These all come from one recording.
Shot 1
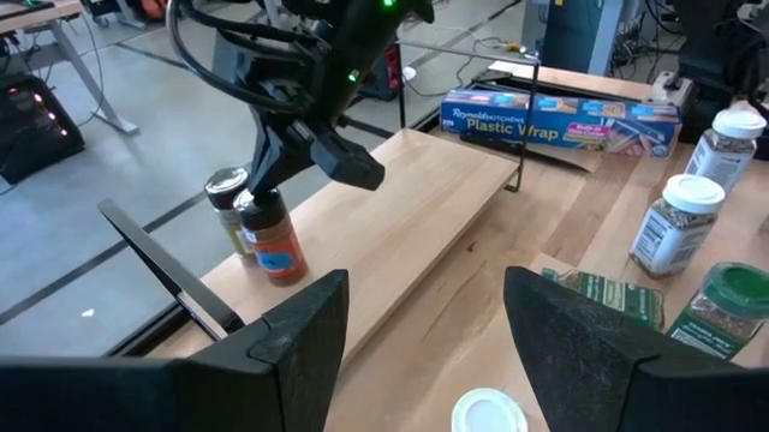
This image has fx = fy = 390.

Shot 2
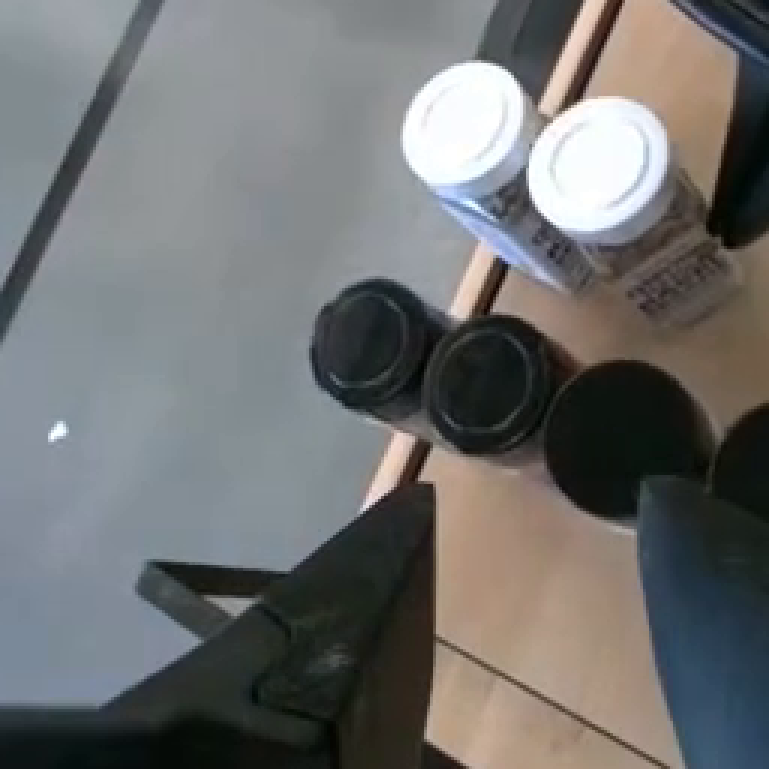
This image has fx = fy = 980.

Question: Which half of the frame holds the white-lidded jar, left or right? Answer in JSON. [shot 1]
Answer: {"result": "right"}

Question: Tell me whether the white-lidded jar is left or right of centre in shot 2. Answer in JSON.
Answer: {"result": "right"}

